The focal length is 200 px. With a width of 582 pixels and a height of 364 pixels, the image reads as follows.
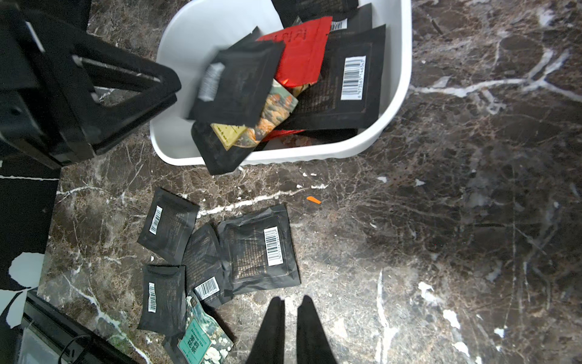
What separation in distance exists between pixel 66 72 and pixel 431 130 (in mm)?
248

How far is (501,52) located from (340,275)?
0.710ft

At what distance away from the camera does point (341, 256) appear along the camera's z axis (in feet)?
0.63

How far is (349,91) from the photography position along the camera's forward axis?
16.4 cm

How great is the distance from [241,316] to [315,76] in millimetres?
235

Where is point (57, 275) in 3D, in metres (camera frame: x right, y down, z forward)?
(-0.433, 0.155, 0.382)

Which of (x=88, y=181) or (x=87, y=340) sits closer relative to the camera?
(x=87, y=340)

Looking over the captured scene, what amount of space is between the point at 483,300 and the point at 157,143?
312 mm

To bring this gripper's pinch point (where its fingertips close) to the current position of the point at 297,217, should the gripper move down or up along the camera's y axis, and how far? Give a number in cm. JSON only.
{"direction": "up", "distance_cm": 2.1}

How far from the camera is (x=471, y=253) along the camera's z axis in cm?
15.7

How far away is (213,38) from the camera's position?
9.42 inches

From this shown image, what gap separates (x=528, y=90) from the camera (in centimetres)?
15.4

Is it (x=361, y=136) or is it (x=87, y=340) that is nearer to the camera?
(x=361, y=136)

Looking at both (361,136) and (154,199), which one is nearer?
(361,136)

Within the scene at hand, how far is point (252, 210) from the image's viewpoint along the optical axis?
0.774 feet

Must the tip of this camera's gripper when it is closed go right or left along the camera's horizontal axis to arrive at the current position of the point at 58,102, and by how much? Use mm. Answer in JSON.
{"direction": "left", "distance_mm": 116}

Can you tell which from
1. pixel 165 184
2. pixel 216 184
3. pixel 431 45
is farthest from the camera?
pixel 165 184

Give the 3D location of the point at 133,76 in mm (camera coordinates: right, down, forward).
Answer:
(-104, -69, 137)

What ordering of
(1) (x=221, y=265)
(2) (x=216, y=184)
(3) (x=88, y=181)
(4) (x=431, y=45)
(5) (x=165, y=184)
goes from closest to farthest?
(4) (x=431, y=45), (1) (x=221, y=265), (2) (x=216, y=184), (5) (x=165, y=184), (3) (x=88, y=181)

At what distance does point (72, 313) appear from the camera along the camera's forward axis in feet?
1.15

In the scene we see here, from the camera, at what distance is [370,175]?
191mm

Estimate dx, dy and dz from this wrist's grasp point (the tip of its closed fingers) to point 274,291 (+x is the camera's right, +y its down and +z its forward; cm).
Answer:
(-1.5, 5.1, 12.0)

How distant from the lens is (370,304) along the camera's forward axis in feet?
0.59

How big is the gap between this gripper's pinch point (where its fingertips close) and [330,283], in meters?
0.11

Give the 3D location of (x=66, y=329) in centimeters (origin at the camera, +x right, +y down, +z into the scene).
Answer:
(-38.4, 23.0, 35.2)

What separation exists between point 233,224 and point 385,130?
186 millimetres

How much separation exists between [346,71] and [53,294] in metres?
0.60
